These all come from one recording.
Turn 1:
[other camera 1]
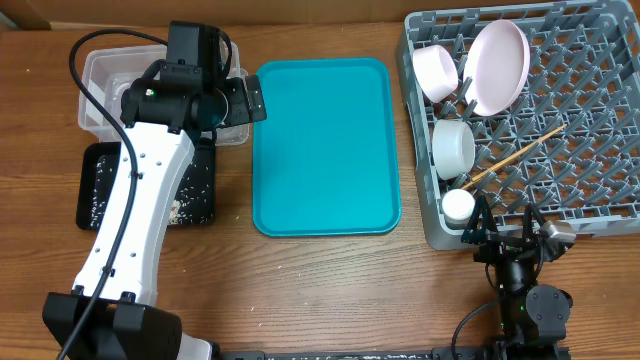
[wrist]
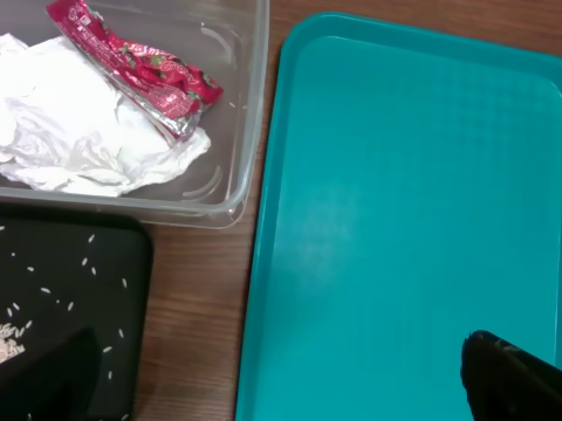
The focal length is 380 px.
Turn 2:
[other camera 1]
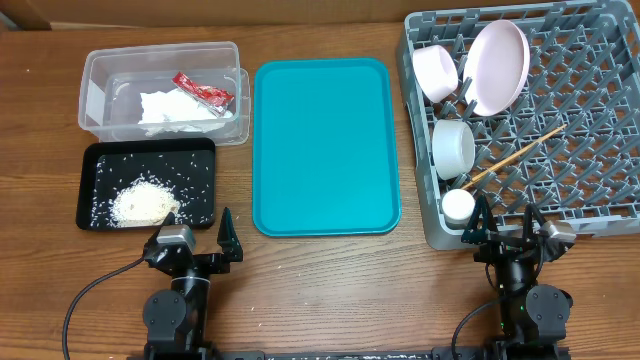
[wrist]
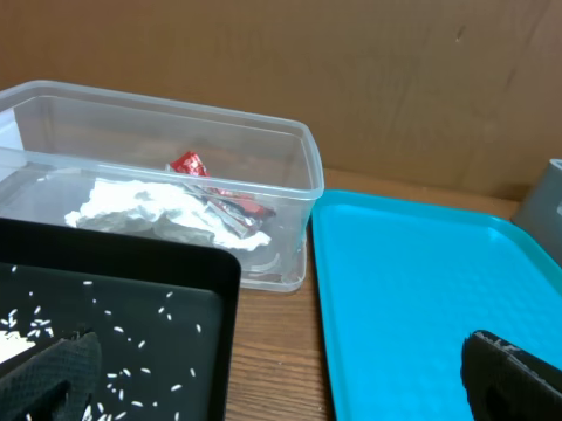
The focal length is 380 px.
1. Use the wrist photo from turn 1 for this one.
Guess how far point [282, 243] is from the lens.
12.7 inches
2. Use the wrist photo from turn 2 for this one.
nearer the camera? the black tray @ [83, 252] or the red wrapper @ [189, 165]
the black tray
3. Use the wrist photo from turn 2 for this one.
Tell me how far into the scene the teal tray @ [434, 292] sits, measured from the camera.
15.4 inches
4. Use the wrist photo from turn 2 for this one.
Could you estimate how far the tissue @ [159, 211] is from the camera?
12.4 inches
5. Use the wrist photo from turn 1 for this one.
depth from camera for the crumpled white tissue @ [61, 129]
11.1 inches
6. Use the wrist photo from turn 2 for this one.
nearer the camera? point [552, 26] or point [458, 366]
point [458, 366]
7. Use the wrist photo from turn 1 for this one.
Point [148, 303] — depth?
12.1 inches
